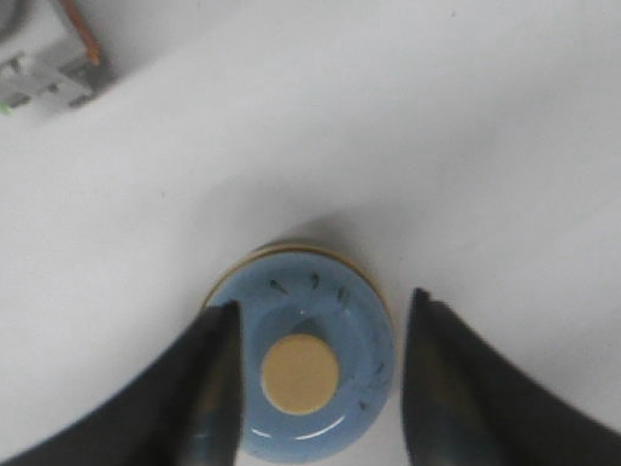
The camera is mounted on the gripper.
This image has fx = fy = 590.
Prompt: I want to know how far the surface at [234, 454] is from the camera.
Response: It's 12 centimeters away.

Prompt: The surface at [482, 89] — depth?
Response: 19 centimeters.

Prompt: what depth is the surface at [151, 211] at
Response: Looks like 19 centimeters.

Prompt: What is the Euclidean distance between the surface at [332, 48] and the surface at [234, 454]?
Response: It comes to 13 centimeters.

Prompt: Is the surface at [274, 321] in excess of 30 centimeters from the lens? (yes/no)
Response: no

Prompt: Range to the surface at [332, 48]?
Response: About 19 centimeters from the camera.

